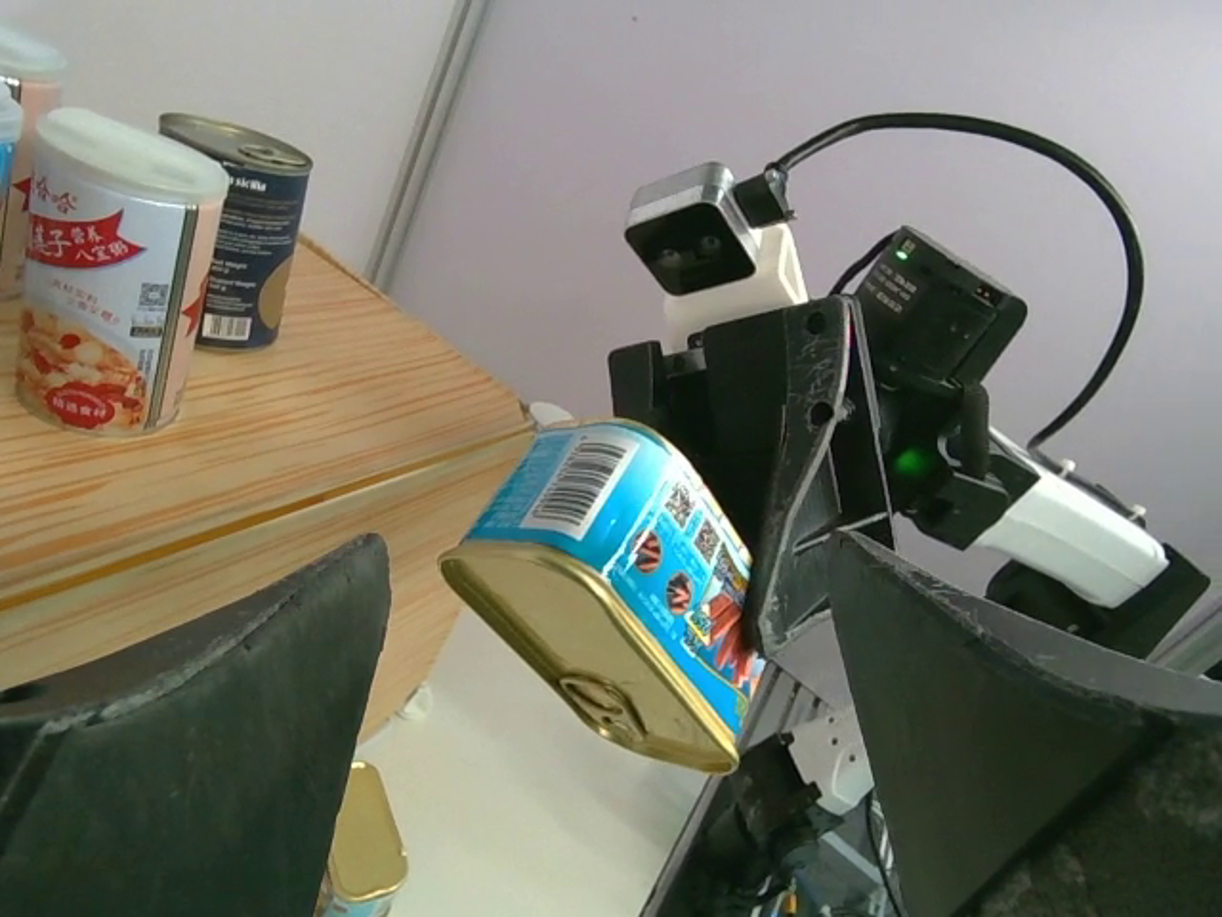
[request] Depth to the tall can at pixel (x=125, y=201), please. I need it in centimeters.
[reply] 27.6 cm.
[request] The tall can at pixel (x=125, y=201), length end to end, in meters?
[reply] 0.127 m.
